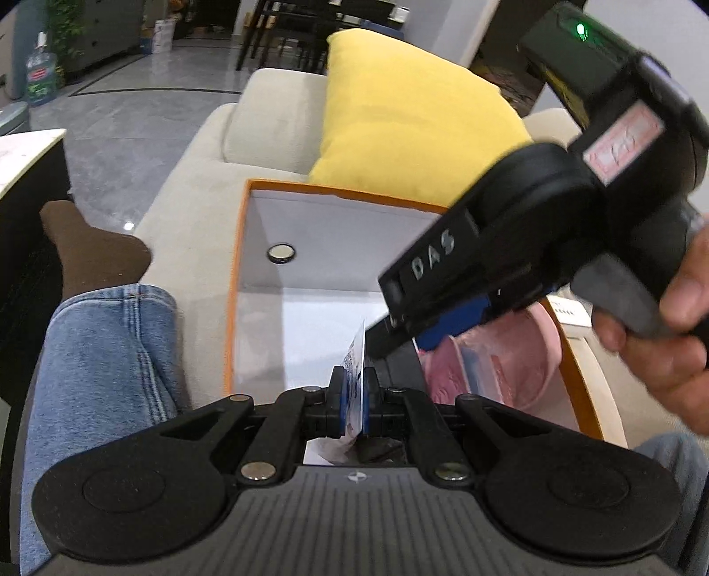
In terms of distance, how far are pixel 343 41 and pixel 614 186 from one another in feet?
1.844

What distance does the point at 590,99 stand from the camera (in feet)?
0.275

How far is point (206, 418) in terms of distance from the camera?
80mm

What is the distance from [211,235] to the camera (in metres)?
0.339

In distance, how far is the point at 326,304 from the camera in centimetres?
29.4

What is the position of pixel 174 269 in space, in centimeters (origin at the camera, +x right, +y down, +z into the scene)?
(-18.4, -2.6, 29.7)

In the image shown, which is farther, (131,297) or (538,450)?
(131,297)

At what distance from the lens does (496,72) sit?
7.356ft

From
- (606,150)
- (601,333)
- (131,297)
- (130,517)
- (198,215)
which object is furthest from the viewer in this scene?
(198,215)

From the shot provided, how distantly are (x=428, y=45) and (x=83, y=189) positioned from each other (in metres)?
1.938

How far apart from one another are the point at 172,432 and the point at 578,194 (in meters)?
0.138

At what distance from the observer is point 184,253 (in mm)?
314

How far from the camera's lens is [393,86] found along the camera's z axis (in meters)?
0.434

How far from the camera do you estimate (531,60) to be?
0.354ft

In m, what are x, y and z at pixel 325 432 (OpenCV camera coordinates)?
(-0.010, 0.042, 0.095)

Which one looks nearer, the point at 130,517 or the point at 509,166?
the point at 130,517

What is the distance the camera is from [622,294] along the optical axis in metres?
0.107

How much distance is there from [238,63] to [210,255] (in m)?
2.578

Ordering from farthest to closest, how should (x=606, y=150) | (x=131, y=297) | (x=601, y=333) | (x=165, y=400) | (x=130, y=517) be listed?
1. (x=131, y=297)
2. (x=165, y=400)
3. (x=601, y=333)
4. (x=606, y=150)
5. (x=130, y=517)

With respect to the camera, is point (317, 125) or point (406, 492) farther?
point (317, 125)

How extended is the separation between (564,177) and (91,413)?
0.801 feet

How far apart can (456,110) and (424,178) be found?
0.520 feet

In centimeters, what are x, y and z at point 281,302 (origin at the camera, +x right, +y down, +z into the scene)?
(-6.6, 0.6, 28.0)
